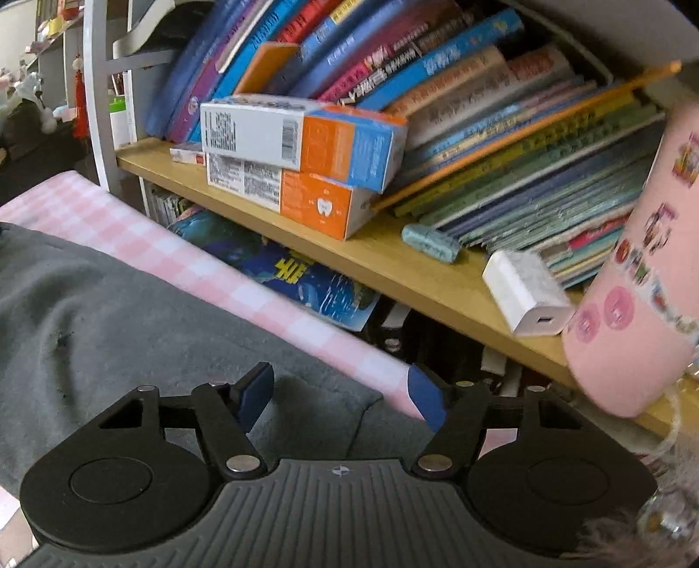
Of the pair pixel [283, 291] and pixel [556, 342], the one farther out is pixel [283, 291].
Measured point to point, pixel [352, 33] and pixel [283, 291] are 23 centimeters apart.
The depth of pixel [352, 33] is 18 centimeters.
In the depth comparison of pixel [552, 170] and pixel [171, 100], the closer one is pixel [552, 170].
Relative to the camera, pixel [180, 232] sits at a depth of 34 centimeters.
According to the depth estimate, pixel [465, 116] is 17 centimeters from the camera.
